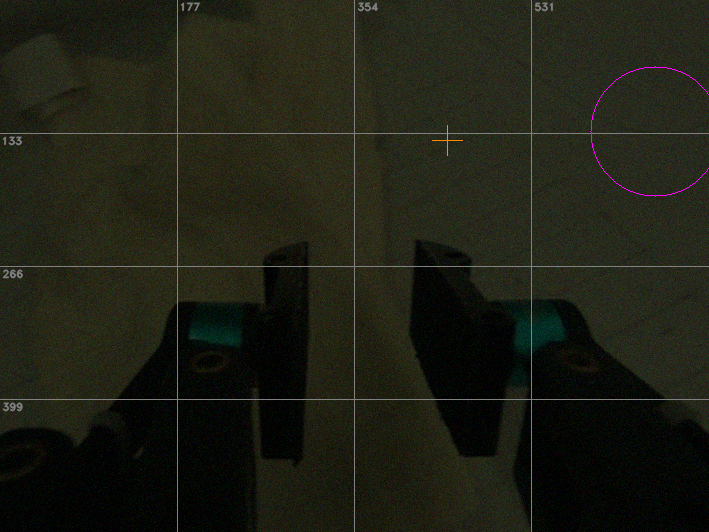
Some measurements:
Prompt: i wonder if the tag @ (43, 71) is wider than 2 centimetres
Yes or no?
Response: yes

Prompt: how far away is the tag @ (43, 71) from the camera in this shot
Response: 25.4 centimetres

